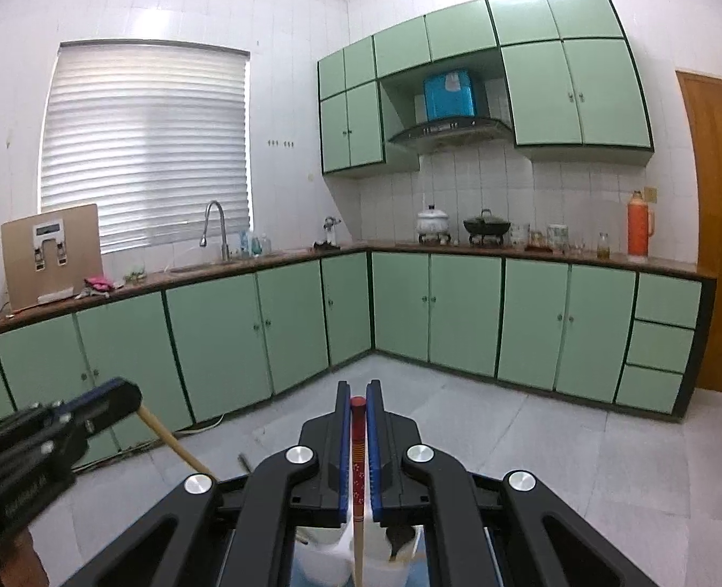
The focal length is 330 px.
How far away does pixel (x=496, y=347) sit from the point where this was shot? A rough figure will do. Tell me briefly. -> Measured from the camera, pixel (x=496, y=347) is 172 centimeters away.
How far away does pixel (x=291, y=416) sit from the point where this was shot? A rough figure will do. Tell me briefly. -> Measured from the camera, pixel (x=291, y=416) is 158 centimeters away.
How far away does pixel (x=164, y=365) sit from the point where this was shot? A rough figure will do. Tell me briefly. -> Measured from the camera, pixel (x=164, y=365) is 126 centimeters away.
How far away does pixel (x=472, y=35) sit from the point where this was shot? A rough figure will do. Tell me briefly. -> Measured from the camera, pixel (x=472, y=35) is 143 centimeters away.
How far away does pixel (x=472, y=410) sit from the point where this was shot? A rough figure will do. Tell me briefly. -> Measured from the camera, pixel (x=472, y=410) is 154 centimeters away.
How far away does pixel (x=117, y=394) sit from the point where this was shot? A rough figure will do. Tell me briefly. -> Measured from the camera, pixel (x=117, y=394) is 12 centimeters away.
